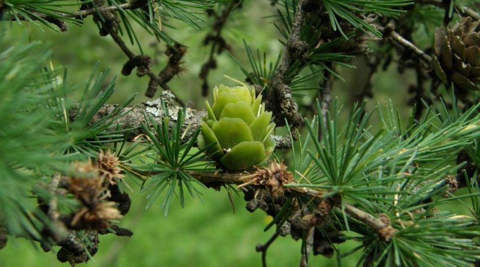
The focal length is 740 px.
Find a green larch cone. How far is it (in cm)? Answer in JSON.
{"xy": [237, 128], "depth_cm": 22.0}
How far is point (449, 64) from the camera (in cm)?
28.1
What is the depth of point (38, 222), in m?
0.183
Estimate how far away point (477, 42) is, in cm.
27.5
